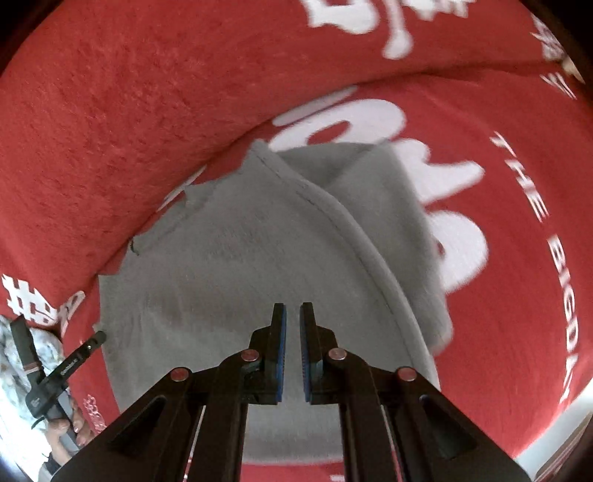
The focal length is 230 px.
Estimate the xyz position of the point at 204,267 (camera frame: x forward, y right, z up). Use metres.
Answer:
(0.202, -0.083, -0.015)

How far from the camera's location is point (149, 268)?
23.9cm

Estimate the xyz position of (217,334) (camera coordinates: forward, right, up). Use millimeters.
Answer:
(176, -64, -70)

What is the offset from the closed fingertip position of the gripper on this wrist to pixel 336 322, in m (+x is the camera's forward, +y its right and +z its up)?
(0.017, 0.028, -0.011)

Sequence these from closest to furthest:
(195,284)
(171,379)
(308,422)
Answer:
(171,379) → (308,422) → (195,284)

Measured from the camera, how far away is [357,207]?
16.0cm

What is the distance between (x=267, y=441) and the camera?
5.59 inches

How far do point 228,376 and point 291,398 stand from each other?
10.7 cm

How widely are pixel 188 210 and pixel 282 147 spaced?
0.123 metres

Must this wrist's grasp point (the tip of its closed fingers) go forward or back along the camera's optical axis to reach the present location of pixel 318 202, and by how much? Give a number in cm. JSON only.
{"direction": "forward", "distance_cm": 3.4}

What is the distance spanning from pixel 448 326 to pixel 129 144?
295 mm

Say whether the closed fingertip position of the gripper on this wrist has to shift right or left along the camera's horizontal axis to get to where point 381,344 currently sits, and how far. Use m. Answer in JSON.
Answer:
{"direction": "right", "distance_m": 0.057}

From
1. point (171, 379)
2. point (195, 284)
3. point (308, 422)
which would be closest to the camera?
point (171, 379)

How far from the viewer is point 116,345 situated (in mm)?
229

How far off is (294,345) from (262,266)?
0.066m

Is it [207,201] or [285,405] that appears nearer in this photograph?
[285,405]

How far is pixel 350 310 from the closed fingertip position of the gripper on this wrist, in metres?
0.041

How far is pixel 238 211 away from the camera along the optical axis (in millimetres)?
196

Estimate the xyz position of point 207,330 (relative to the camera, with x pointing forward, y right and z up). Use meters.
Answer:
(0.181, -0.075, -0.070)

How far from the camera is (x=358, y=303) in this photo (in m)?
0.146

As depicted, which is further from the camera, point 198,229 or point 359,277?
point 198,229

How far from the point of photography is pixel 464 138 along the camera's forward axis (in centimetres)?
16.2

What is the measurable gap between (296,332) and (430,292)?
0.098 m

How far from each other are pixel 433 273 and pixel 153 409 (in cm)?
17.1

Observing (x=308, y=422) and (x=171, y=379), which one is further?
(x=308, y=422)

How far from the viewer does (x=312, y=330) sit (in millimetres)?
95

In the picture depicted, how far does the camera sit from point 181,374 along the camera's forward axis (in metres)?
0.067
